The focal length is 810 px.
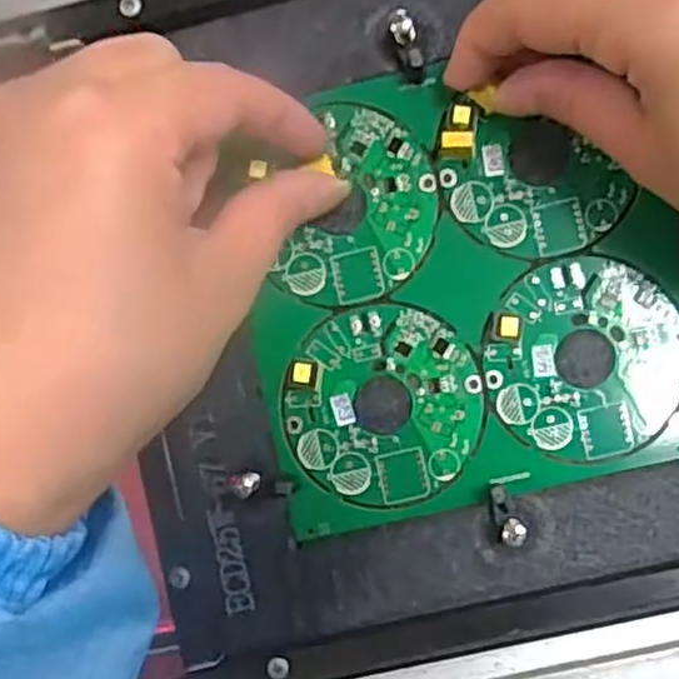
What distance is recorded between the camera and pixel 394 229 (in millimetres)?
275

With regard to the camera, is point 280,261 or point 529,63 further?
point 280,261

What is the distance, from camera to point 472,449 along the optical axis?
26.4cm

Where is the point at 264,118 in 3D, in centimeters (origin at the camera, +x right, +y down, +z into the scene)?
(-2.1, -6.4, 24.6)

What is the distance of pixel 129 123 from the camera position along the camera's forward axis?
203 millimetres

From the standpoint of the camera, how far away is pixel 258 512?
0.897ft

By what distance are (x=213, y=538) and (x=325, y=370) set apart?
6.8cm

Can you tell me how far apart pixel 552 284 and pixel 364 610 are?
12.5 centimetres

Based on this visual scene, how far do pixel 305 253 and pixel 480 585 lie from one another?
0.412ft

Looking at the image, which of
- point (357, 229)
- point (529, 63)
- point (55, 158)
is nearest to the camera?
point (55, 158)

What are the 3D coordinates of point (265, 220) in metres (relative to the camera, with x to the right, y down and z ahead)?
(-0.021, -0.034, 0.242)

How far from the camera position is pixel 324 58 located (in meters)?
0.28

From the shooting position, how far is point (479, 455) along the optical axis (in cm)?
26.3

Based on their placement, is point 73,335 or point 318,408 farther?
point 318,408

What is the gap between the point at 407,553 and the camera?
0.26m

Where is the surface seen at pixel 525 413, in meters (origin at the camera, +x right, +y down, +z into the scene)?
(0.062, 0.024, 0.262)

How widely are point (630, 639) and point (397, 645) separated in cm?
7.6

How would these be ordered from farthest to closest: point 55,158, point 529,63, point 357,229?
1. point 357,229
2. point 529,63
3. point 55,158

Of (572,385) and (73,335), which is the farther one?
(572,385)

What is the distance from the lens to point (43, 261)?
0.20 m

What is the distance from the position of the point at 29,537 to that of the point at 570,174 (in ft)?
0.64

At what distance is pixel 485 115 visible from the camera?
273mm

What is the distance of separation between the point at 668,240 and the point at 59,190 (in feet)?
0.60
